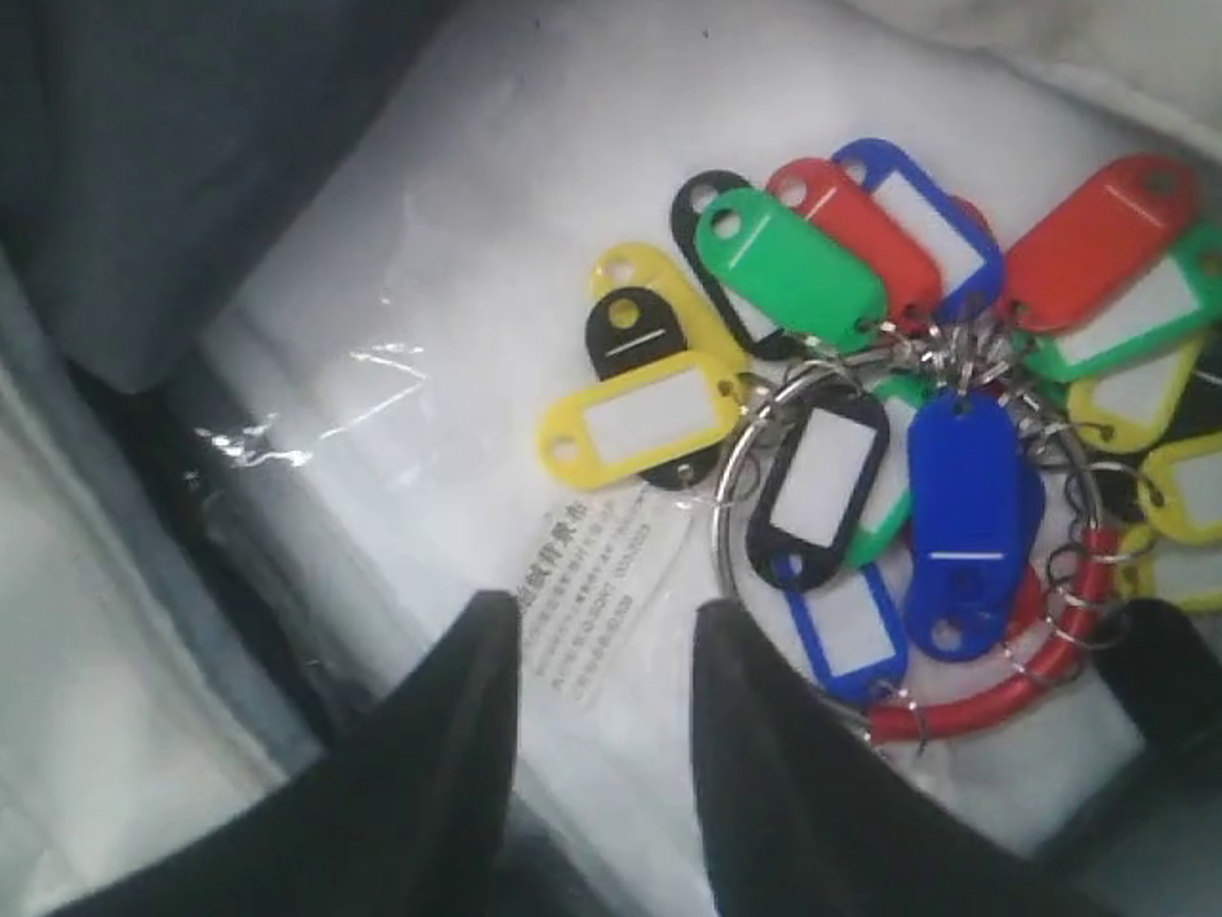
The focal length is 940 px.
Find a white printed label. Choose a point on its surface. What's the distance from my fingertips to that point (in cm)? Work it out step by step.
Where the fingertips would meet: pixel (604, 670), depth ~ 12.0 cm
White printed label: pixel (604, 554), depth ~ 21.9 cm
Ahead = object depth - fingertip depth = 21.9 - 12.0 = 9.9 cm
Right of the fingertips ~ 0.0 cm
Down from the fingertips ~ -0.1 cm
Total distance = sqrt(ahead**2 + right**2 + down**2) = sqrt(9.9**2 + 0.0**2 + (-0.1)**2) = 9.9 cm
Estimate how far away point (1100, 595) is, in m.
0.211
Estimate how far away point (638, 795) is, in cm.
21.1
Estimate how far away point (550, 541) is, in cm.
21.8
